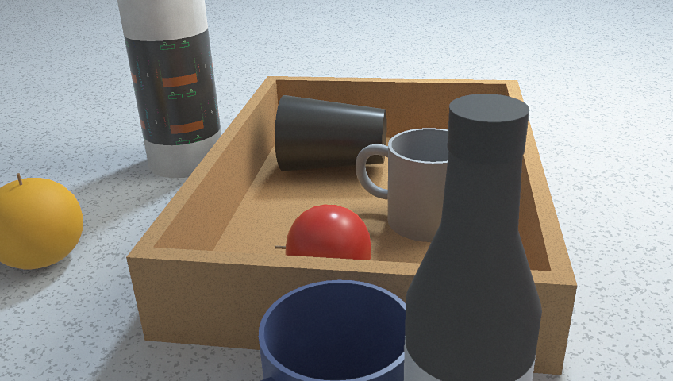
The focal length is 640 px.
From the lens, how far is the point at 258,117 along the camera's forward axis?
70.9 centimetres

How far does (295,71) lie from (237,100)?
153 mm

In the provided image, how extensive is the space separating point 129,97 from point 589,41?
797mm

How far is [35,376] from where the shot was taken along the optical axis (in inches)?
17.73

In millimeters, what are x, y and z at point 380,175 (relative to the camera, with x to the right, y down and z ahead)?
(48, -16, 701)

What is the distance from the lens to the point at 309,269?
42.6 cm

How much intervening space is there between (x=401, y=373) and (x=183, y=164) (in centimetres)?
44.5

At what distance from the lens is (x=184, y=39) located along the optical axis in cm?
65.5

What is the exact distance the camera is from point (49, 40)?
128.7cm

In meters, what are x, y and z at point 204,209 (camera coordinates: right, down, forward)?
(-0.114, 0.017, 0.554)

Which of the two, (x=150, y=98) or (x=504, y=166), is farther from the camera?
(x=150, y=98)

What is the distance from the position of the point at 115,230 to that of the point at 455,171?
457 mm

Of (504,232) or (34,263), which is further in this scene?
(34,263)

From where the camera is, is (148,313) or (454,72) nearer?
(148,313)

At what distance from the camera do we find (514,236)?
26.2cm

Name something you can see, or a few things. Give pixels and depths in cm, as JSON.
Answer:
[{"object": "mug", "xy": [411, 180], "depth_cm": 55.8}, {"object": "cup", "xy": [325, 133], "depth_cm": 66.5}, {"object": "bottle", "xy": [476, 257], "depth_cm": 25.8}]

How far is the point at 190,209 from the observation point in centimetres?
52.3

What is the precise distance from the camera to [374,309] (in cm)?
39.8
